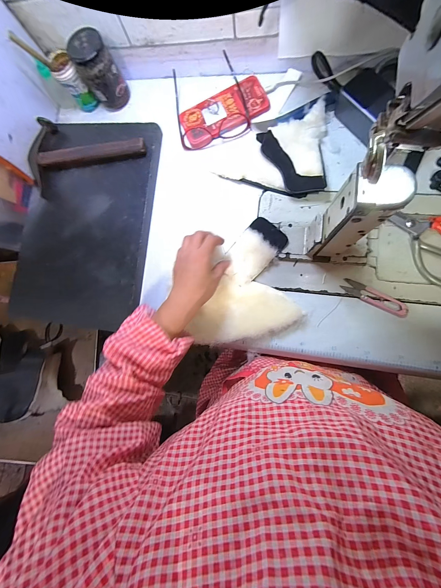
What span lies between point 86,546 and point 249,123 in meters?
0.56

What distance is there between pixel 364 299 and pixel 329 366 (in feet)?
0.42

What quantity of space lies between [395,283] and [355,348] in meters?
0.12

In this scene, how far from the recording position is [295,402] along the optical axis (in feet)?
0.68

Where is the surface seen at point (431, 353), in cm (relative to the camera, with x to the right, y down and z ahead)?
(32.7, 9.2, 35.5)

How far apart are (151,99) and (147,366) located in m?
0.52

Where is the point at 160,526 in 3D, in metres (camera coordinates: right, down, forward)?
(-0.039, 0.151, 0.149)

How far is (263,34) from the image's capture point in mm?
390

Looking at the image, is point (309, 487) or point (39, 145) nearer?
point (309, 487)

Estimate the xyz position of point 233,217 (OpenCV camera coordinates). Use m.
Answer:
(0.025, -0.142, 0.428)

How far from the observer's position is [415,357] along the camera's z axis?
35.6cm

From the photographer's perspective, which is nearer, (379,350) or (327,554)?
(327,554)

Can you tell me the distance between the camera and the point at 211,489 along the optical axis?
0.16 m

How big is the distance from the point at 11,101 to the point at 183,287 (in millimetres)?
468

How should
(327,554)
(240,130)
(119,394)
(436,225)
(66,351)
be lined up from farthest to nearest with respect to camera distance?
(66,351), (240,130), (436,225), (119,394), (327,554)

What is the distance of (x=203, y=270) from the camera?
323 millimetres

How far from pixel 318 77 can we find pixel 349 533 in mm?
614

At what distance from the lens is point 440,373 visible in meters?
0.34

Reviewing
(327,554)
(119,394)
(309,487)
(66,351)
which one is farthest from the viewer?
(66,351)

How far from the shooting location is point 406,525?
12.2 centimetres

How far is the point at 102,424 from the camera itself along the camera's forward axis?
0.26m

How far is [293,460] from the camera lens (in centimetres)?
15.8

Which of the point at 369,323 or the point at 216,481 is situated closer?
the point at 216,481
